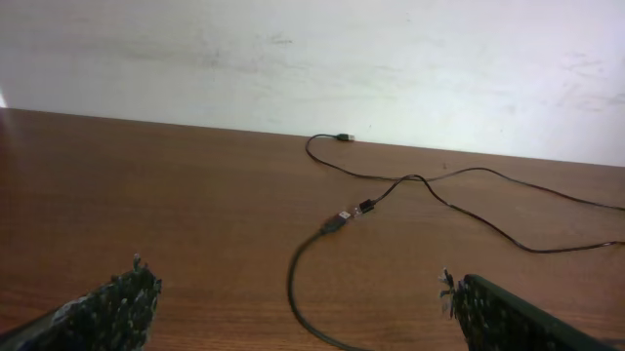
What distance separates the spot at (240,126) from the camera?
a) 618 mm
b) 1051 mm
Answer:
a)
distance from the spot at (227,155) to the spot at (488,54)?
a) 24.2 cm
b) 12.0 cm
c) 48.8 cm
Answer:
c)
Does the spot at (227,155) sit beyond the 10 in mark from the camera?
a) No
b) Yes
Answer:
b)
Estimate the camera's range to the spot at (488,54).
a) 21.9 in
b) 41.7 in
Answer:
a)
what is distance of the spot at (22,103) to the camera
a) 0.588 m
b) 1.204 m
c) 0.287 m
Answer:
a)
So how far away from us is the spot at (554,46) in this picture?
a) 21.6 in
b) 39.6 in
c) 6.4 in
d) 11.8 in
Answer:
a)
